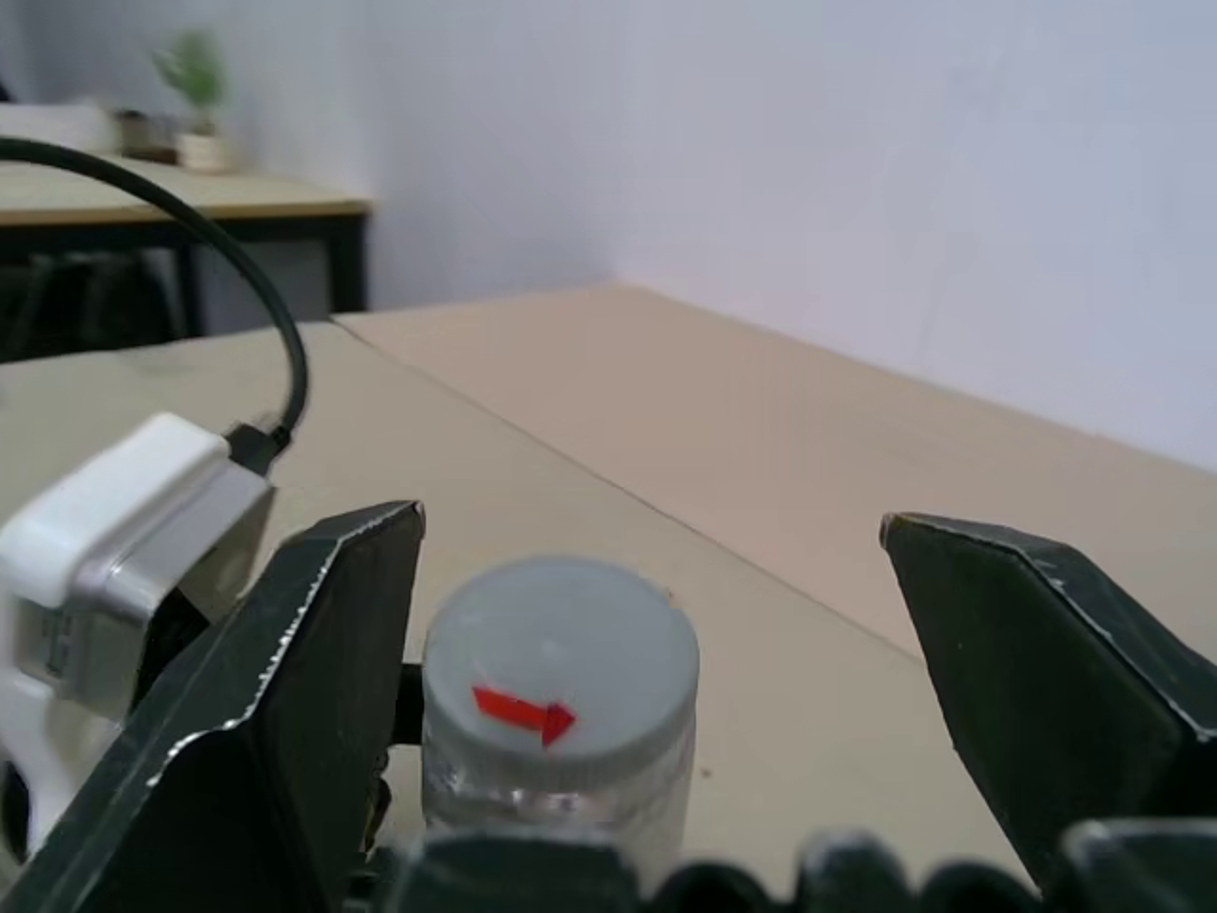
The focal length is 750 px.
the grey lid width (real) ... 4.8 cm
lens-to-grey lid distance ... 13.8 cm
